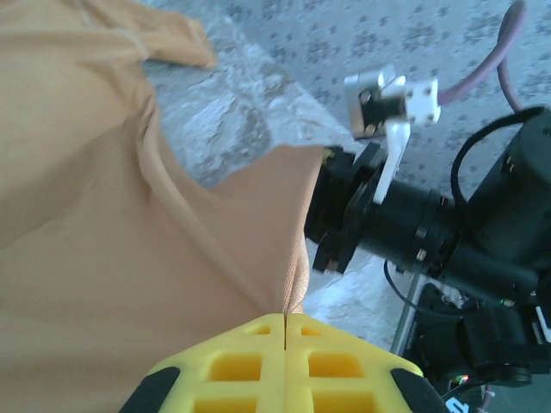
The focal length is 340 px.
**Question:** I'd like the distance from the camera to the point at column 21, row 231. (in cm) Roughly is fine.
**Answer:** approximately 28 cm

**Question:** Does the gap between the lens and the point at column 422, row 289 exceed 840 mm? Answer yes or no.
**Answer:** no

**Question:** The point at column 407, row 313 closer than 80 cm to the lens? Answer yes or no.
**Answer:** yes

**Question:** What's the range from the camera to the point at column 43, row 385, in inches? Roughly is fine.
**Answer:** approximately 9 in

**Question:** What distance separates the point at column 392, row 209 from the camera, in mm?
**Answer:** approximately 217 mm

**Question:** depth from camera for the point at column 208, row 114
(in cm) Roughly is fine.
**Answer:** approximately 45 cm

